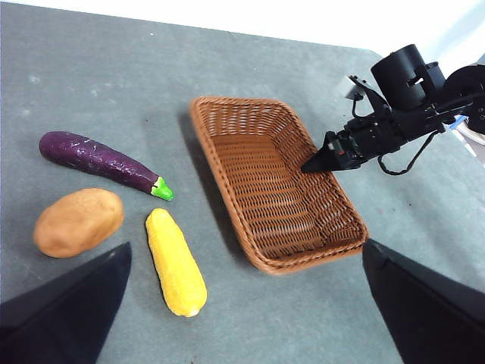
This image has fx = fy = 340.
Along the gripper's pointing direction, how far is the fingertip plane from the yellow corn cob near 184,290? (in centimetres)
Around 18.0 cm forward.

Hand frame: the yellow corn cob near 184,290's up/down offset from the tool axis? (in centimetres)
Nudge it 15.7 cm down.

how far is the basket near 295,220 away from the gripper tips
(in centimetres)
39.3 cm from the fingertips.

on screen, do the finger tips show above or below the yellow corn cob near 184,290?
In the frame, the finger tips are above the yellow corn cob near 184,290.

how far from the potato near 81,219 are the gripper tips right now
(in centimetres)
About 26.9 cm from the potato near 81,219.

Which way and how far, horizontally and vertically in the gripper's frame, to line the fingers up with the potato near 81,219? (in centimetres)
Aligning the claw with the potato near 81,219 in gripper coordinates takes 16.6 cm left and 8.3 cm down.

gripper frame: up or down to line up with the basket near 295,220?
To aim directly at the basket near 295,220, the end effector must shift, in its own frame, down.

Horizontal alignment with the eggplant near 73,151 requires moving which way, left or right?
Easy: left.

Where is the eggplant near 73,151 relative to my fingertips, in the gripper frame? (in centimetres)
Shift 21.1 cm left, 3.8 cm down and 28.8 cm forward.

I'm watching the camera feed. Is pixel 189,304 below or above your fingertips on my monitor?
In the picture, pixel 189,304 is below the fingertips.

